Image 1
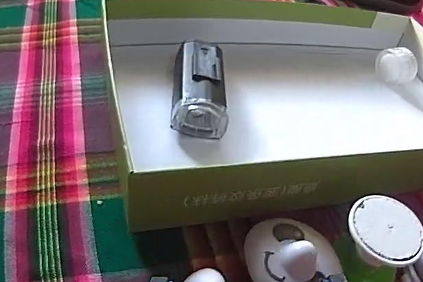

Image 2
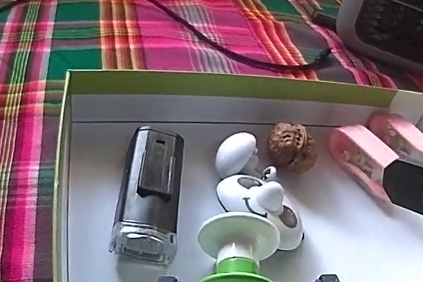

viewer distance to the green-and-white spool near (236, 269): 16 cm.
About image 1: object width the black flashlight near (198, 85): 3 cm.
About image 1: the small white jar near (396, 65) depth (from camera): 28 cm.
